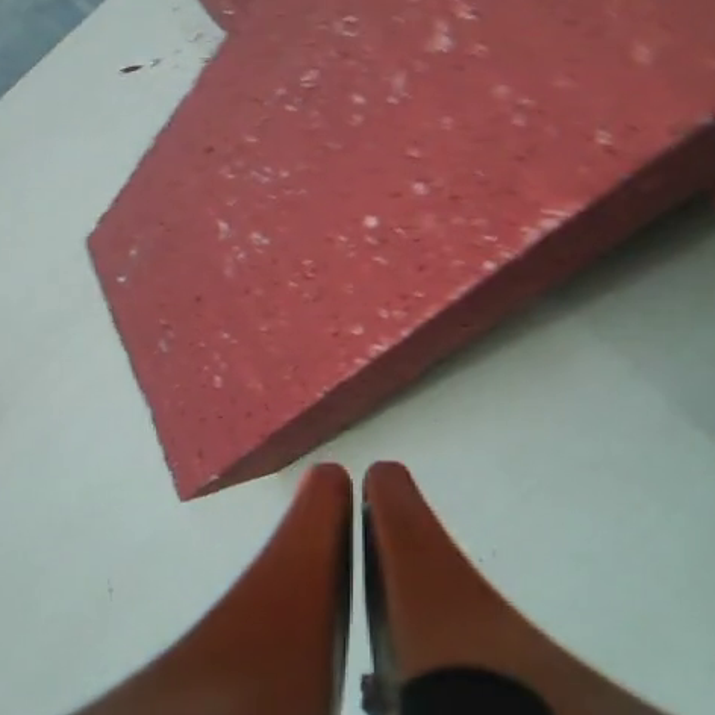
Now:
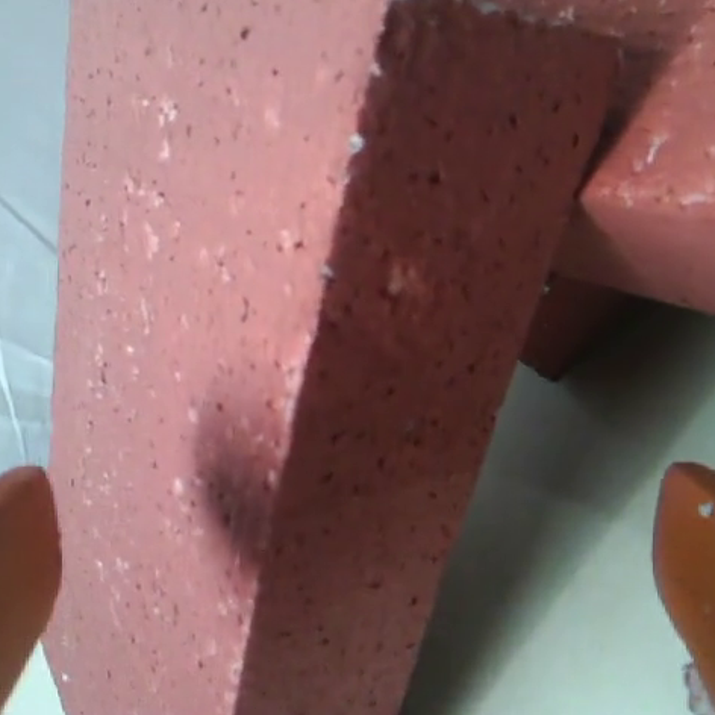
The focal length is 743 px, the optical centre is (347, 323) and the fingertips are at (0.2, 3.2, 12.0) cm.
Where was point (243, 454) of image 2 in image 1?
[464, 239]
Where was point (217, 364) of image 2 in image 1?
[471, 170]
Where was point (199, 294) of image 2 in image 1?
[477, 113]
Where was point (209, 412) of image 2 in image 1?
[440, 196]
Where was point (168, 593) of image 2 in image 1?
[316, 280]
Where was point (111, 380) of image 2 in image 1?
[321, 107]
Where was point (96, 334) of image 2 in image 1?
[313, 60]
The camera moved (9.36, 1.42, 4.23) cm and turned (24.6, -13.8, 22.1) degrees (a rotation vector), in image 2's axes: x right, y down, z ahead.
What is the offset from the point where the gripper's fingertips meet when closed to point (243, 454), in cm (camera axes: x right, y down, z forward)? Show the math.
In image 1: (464, 239)
Lens distortion: small
Corrected for the turn = (464, 239) rotated by (-24.6, 13.8, -22.1) degrees = (683, 484)
Shift in x = 683 - 243 = 440 px
Pixels from centre = 683 - 347 = 336 px
Depth = (focal length · move right - pixels from centre · move ahead) / shift = (743 · 9.36 - 336 · 4.23) / 440 = (6954.48 - 1421.28) / 440 = 5533.2 / 440 = 12.6 cm
Right of the camera = (x - centre x) · depth / focal length = (243 - 347) · 12.6 / 743 = -1.8 cm
Down from the camera = (y - centre y) · depth / focal length = (454 - 323) · 12.6 / 743 = 2.2 cm
From the fingertips = (right, down, depth) - fingertips = (-1.8, 2.2, 12.6) - (0.2, 3.2, 12.0) = (-2.0, -1.0, 0.6) cm
Between the fingers? maybe
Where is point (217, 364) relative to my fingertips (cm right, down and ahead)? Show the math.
In image 1: (471, 170)
Lens distortion: small
Corrected for the turn = (471, 170) rotated by (-24.6, 13.8, -22.1) degrees = (653, 413)
Shift in x = 653 - 217 = 436 px
Pixels from centre = 653 - 347 = 306 px
Depth = (focal length · move right - pixels from centre · move ahead) / shift = (743 · 9.36 - 306 · 4.23) / 436 = (6954.48 - 1294.38) / 436 = 5660.1 / 436 = 13.0 cm
Right of the camera = (x - centre x) · depth / focal length = (217 - 347) · 13.0 / 743 = -2.3 cm
Down from the camera = (y - centre y) · depth / focal length = (364 - 323) · 13.0 / 743 = 0.7 cm
From the fingertips = (right, down, depth) - fingertips = (-2.3, 0.7, 13.0) - (0.2, 3.2, 12.0) = (-2.5, -2.5, 1.0) cm
Between the fingers? no
